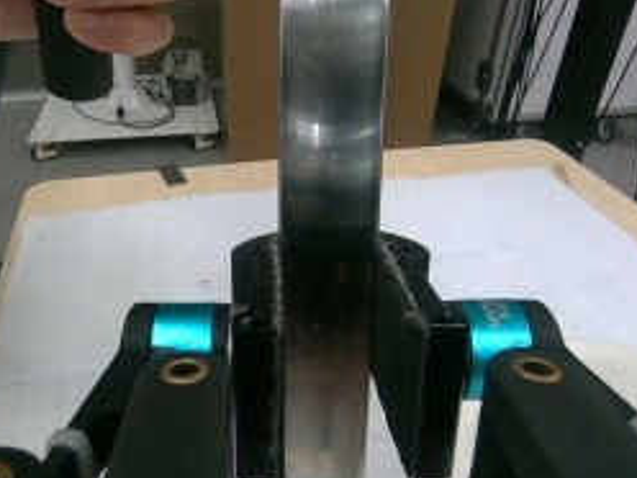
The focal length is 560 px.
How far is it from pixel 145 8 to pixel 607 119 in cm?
249.7

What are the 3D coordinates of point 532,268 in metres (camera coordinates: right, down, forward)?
(0.164, 0.023, 0.447)

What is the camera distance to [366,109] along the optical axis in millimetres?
83

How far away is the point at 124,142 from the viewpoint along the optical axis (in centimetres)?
204.5

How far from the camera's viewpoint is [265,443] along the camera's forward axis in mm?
82

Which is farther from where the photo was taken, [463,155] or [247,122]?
[247,122]

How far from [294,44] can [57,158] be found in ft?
6.788

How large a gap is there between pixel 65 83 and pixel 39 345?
21.8cm

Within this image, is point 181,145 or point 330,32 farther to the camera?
point 181,145

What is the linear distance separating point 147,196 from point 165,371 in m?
0.492

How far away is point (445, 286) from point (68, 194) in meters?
0.363

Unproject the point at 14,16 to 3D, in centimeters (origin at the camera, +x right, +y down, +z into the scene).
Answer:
(-9.7, -7.1, 17.2)

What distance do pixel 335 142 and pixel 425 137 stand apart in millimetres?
2082

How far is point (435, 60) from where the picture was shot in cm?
194.7

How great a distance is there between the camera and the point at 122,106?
6.829 feet

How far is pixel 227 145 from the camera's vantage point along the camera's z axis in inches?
78.85

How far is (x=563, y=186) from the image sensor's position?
562 millimetres

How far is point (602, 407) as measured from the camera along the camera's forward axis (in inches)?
2.50

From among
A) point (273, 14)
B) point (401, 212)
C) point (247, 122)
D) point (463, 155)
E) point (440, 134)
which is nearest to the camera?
point (401, 212)

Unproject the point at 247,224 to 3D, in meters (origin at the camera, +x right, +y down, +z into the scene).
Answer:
(-0.061, -0.012, 0.477)

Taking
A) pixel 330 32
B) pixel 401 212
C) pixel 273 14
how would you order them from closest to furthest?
pixel 330 32, pixel 401 212, pixel 273 14

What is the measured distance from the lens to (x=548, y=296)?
417mm

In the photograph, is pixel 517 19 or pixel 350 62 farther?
pixel 517 19
